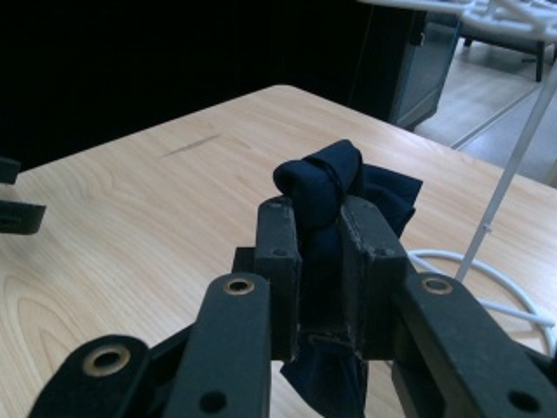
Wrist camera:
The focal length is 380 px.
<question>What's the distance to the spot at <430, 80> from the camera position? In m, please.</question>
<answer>About 1.755 m</answer>
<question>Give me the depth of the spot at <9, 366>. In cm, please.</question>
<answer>About 23.8 cm</answer>
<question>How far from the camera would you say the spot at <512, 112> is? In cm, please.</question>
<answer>About 222.8 cm</answer>
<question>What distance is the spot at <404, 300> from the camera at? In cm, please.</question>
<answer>About 7.2 cm</answer>
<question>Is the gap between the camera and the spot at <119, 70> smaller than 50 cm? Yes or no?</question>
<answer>No</answer>
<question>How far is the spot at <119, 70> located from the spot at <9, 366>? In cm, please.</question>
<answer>About 83.7 cm</answer>
